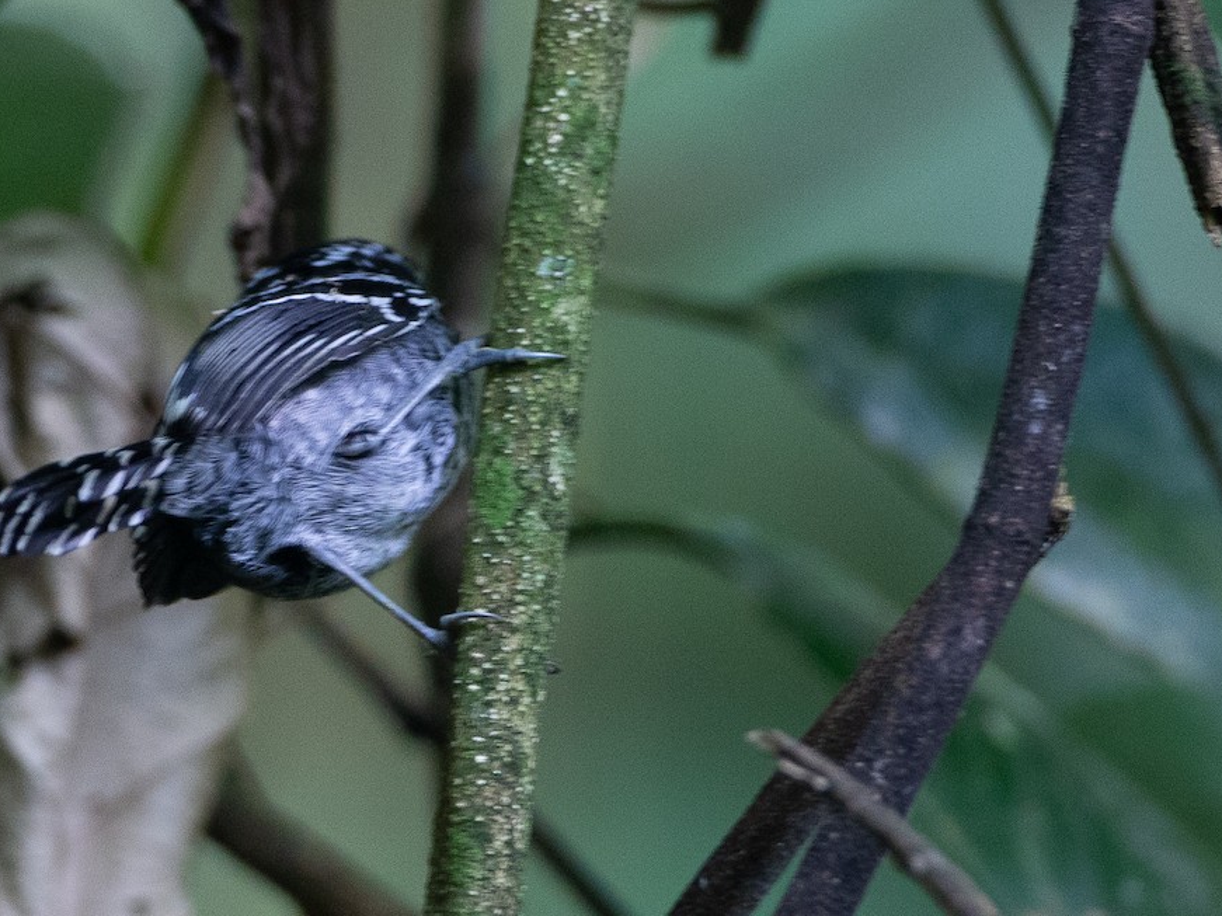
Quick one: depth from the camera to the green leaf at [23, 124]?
41 cm
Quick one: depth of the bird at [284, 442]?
31 cm
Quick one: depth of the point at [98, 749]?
33 cm
